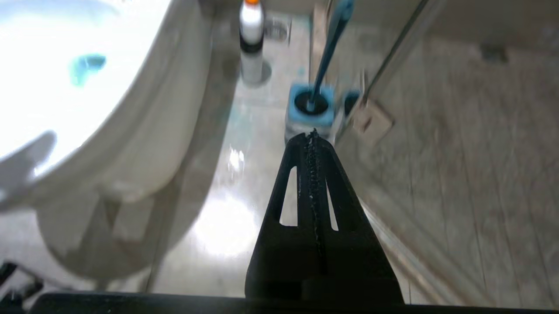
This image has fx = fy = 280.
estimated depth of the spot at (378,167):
76.1 cm
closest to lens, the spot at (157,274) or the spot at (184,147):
the spot at (157,274)
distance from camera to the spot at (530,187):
78.8 cm
